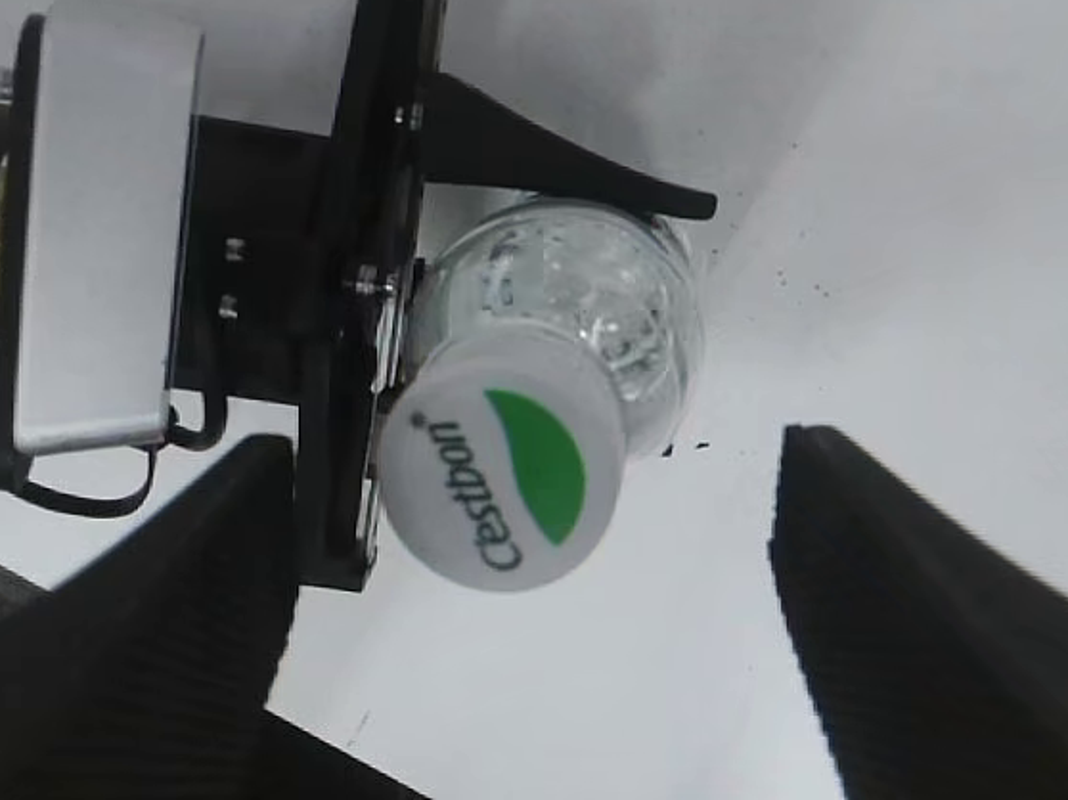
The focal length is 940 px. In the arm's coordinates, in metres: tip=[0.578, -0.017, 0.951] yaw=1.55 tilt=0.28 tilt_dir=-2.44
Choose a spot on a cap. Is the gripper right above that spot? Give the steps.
Cap: pixel (502, 444)
Where the gripper would land: (538, 503)
Error right in the image ≈ -0.005 m
Error up in the image ≈ 0.009 m
Image right, in the arm's axes = (cos(yaw), sin(yaw)) = (cos(1.55), sin(1.55)) = (0.021, 1.000)
Image up, in the arm's axes = (-sin(yaw), cos(yaw)) = (-1.000, 0.021)
Move = error right × image right + error up × image up = -0.005 × (0.021, 1.000) + 0.009 × (-1.000, 0.021) = (-0.009, -0.005) m
Target = tip + move = (0.578, -0.017) + (-0.009, -0.005) = (0.569, -0.022) m
Length of the move = √((-0.009)² + (-0.005)²) = 0.010 m
Lined up (within 0.02 m)? 0.010 < 0.02, so yes
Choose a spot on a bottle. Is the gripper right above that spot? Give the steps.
Bottle: pixel (554, 349)
Where the gripper would land: (538, 503)
Error right in the image ≈ 0.000 m
Error up in the image ≈ 0.018 m
Image right, in the arm's axes = (cos(yaw), sin(yaw)) = (cos(1.55), sin(1.55)) = (0.021, 1.000)
Image up, in the arm's axes = (-sin(yaw), cos(yaw)) = (-1.000, 0.021)
Move = error right × image right + error up × image up = 0.000 × (0.021, 1.000) + 0.018 × (-1.000, 0.021) = (-0.018, 0.000) m
Target = tip + move = (0.578, -0.017) + (-0.018, 0.000) = (0.560, -0.017) m
Length of the move = √((-0.018)² + 0.000²) = 0.018 m
Lined up (within 0.02 m)? 0.018 < 0.02, so yes
